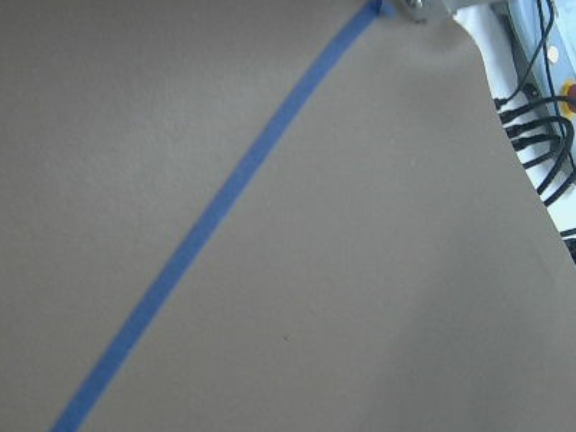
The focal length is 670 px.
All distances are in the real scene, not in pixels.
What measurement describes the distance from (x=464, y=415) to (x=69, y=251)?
0.291 metres

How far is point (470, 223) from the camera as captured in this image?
43.1 centimetres

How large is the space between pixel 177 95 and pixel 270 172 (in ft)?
0.203

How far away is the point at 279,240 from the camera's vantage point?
0.324 metres

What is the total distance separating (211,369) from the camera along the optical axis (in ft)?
0.983

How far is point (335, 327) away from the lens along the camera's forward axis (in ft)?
1.156

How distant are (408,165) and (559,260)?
18.8cm

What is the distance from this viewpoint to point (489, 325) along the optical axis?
449 mm

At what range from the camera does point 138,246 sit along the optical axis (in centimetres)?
27.3

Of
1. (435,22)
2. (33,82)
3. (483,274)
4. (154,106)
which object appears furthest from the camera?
(483,274)

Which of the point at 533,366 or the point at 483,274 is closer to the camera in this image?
the point at 483,274

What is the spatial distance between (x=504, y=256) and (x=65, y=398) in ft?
1.026

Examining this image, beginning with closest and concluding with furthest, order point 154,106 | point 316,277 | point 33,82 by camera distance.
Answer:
point 33,82 < point 154,106 < point 316,277

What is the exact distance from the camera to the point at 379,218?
1.224 feet

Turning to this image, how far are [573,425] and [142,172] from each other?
16.58 inches

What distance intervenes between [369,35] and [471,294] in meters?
0.180

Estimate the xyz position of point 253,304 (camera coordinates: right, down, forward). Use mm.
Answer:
(-16, 42, 314)

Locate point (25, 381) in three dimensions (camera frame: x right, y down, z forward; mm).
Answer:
(-98, 62, 242)

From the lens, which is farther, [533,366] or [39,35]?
[533,366]

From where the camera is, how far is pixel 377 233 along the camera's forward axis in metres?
0.372

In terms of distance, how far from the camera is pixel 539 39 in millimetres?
624

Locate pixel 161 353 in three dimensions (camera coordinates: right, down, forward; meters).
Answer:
(-0.054, 0.059, 0.281)

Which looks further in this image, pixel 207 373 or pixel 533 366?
pixel 533 366
